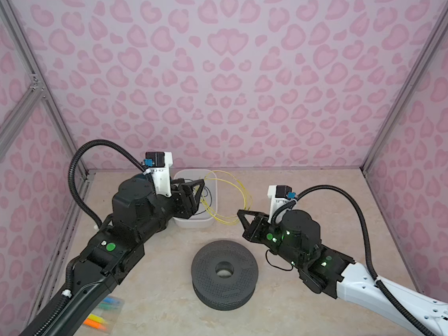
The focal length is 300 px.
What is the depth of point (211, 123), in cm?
110.1
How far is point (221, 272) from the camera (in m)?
0.935
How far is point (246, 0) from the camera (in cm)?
80.9
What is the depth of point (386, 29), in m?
0.856
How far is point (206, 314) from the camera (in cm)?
86.2
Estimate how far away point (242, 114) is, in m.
1.078
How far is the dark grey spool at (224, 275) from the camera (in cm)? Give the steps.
Edges: (190, 275), (259, 275)
Physical size ≈ 20.1 cm
Apparent size = 259 − 190 = 69 px
Depth = focal length × physical size / apparent size = 300 × 20.1 / 69 = 87.4 cm
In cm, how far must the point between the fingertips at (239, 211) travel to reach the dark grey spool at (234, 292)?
24.3
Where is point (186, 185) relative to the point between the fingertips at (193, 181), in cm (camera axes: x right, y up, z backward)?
-1.0, -1.3, 8.9
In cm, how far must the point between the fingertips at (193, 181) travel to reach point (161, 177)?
10.9
